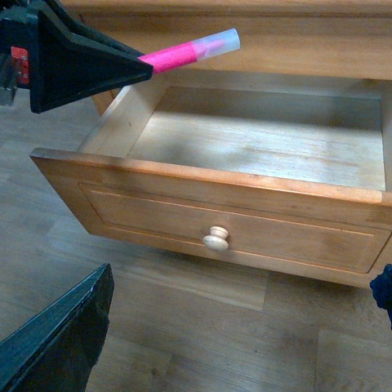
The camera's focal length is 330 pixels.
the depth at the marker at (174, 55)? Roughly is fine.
about 24 centimeters
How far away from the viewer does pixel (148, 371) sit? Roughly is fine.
about 56 centimeters
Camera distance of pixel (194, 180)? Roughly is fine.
about 27 centimeters
